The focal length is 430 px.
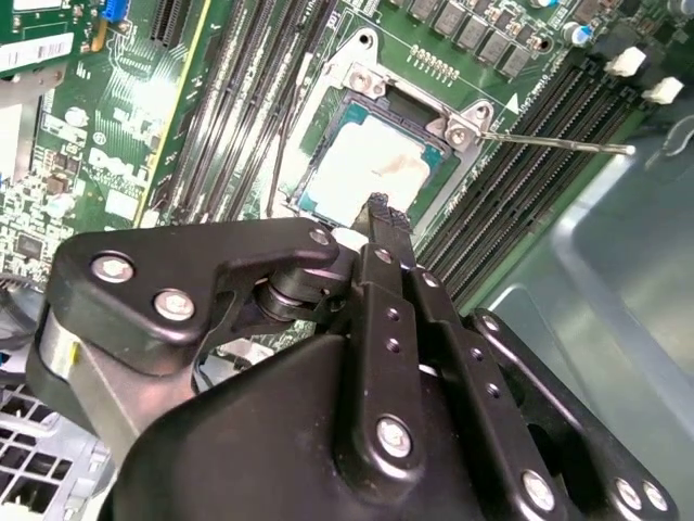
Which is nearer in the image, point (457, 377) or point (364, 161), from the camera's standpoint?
point (457, 377)

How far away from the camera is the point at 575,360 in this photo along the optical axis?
6.55 inches

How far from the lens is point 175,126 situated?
0.16 m

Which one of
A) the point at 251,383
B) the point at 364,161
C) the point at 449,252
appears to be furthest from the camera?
the point at 449,252

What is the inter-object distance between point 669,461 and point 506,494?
0.314 feet

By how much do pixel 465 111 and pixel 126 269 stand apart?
0.15 metres

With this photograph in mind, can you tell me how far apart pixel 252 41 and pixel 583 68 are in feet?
0.41

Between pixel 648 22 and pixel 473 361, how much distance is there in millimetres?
158

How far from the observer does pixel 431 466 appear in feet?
0.23

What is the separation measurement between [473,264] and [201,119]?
14.3 cm

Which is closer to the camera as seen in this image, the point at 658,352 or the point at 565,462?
the point at 565,462

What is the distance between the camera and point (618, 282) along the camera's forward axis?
0.540 ft

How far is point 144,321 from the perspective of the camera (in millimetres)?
64

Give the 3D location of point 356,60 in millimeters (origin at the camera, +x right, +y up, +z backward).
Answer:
(4, 77, -166)

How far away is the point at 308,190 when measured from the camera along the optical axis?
190 millimetres

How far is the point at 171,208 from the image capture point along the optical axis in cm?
19.4

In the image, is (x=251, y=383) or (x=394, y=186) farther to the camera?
(x=394, y=186)

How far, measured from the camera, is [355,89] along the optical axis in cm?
16.8

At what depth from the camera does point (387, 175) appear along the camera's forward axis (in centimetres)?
18.6

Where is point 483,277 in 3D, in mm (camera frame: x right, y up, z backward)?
(71, -10, -222)

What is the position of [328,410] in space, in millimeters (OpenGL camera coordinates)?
(-3, -25, -70)

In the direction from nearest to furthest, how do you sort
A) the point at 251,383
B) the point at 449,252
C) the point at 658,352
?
the point at 251,383, the point at 658,352, the point at 449,252

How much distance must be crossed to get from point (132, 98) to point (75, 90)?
0.076ft
